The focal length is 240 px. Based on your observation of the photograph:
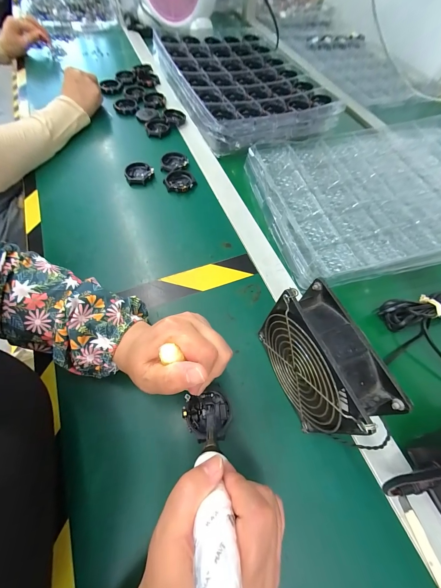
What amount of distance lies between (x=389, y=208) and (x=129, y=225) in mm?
433

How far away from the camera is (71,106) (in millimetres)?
479

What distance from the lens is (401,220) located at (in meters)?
0.39

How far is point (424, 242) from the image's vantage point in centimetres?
36.8

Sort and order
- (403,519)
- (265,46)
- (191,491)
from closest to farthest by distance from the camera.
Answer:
(191,491) → (403,519) → (265,46)

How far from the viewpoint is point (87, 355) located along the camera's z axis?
0.744 feet

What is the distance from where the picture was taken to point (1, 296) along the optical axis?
23.8 centimetres

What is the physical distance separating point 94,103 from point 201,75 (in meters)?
0.27

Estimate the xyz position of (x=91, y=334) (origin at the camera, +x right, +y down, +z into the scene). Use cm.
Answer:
(-12.2, 3.8, 23.1)

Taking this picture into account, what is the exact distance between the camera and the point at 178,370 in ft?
0.55

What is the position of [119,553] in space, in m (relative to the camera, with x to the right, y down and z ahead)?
(-0.085, 0.218, 0.205)

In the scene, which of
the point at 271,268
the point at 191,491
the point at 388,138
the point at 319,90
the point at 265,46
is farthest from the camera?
the point at 265,46

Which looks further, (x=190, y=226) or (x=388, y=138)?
(x=388, y=138)

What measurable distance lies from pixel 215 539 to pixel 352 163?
1.894ft

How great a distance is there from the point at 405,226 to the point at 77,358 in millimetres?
483

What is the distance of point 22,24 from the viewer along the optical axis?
627 millimetres

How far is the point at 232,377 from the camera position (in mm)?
288

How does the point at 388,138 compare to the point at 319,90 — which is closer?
the point at 388,138

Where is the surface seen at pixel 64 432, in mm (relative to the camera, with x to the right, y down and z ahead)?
(-159, 142, 250)

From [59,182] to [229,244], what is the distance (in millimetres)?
328

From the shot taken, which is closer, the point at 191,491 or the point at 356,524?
the point at 191,491

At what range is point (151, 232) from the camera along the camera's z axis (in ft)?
1.30

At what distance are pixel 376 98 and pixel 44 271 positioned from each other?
91.8 centimetres
